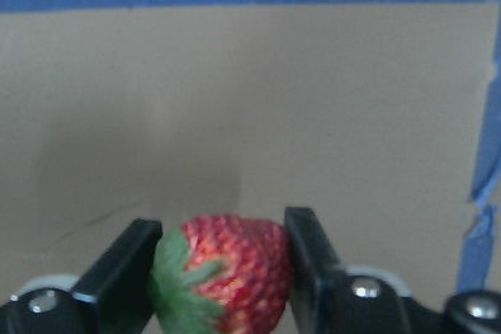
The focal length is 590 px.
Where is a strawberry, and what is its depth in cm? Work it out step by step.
Pixel: (220, 281)
Edge pixels: (149, 284), (289, 284)
Size in the image = 289 - 149 = 140 px
Physical size ≈ 3.1 cm
Depth = focal length * physical size / size in the image = 590 * 3.1 / 140 = 13.1 cm
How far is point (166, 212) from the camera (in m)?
0.16
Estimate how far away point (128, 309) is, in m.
0.12
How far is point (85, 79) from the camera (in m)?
0.15
